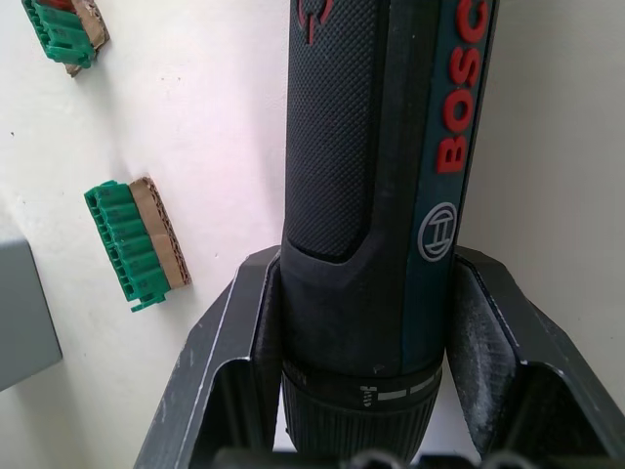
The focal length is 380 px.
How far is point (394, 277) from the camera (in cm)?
6.7
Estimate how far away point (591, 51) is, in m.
0.080
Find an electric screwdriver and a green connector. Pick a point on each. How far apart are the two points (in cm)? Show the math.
Electric screwdriver: at (387, 73), depth ≈ 5.8 cm
Green connector: at (111, 204), depth ≈ 16.4 cm
Difference in the image plane ≈ 9.9 cm
Depth difference = 16.4 - 5.8 = 10.6 cm
Total distance = √(difference in the image plane² + depth difference²) = √(9.9² + 10.6²) = 14.5 cm
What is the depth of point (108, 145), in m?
0.177
